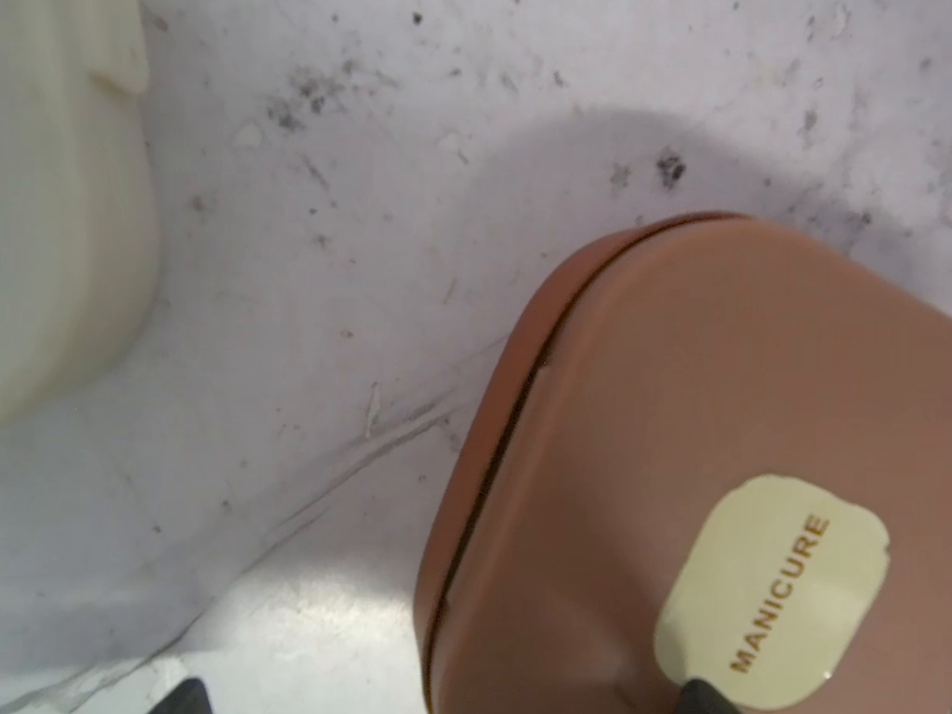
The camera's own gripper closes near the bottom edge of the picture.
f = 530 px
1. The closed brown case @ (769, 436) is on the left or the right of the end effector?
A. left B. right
B
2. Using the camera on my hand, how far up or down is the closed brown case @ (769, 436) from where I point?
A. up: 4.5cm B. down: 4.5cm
A
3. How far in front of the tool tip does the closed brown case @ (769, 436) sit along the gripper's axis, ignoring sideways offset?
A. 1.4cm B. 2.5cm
A
